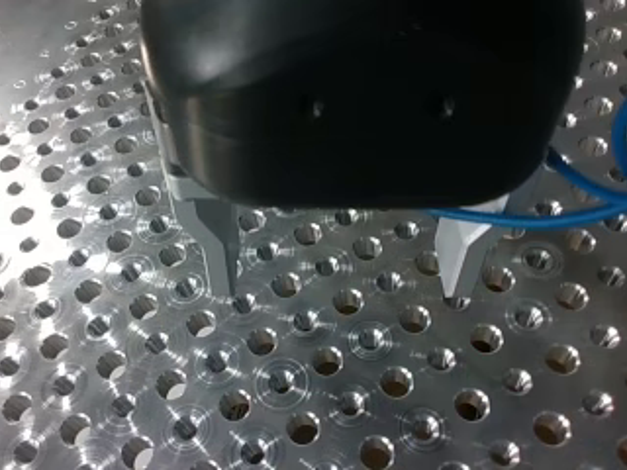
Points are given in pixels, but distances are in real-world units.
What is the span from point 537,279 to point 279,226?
0.267 feet

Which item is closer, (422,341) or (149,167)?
(422,341)

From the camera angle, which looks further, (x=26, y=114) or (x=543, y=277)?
(x=26, y=114)

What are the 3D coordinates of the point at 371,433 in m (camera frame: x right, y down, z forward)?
(0.015, 0.053, 0.156)

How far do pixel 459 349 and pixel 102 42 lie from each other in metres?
0.201

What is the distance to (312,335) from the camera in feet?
0.570

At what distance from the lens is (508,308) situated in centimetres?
17.3

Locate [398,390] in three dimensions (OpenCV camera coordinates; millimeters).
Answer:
(23, 43, 164)

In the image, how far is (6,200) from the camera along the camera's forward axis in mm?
215

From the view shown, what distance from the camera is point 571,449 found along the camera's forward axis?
5.91 inches

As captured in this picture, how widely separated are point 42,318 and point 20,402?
0.027 m

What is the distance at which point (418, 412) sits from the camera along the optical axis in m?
0.158

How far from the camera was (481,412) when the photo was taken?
15.9 centimetres

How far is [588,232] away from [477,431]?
73mm

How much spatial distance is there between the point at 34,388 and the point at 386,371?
10.3cm

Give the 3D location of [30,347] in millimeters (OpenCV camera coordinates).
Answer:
(-87, 34, 179)

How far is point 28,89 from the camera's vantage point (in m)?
0.249

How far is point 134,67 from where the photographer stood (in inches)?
9.99

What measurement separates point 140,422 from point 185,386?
0.050 feet

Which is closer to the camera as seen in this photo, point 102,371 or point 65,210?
point 102,371

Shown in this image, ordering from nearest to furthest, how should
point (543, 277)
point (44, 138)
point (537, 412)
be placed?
1. point (537, 412)
2. point (543, 277)
3. point (44, 138)

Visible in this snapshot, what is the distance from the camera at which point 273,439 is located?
0.517 ft

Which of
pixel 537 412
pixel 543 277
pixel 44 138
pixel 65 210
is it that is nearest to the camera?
pixel 537 412
